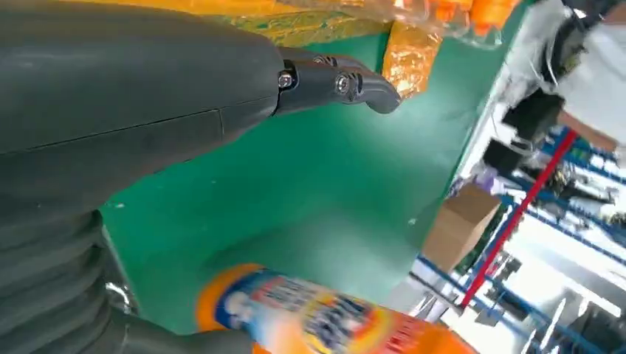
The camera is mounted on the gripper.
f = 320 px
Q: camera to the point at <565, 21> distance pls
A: Roughly 789 mm.
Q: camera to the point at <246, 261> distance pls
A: Roughly 398 mm.
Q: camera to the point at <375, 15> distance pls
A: Roughly 332 mm.
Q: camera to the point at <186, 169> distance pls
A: Roughly 272 mm.
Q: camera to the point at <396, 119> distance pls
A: Roughly 478 mm.
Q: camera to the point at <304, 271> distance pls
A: Roughly 522 mm.
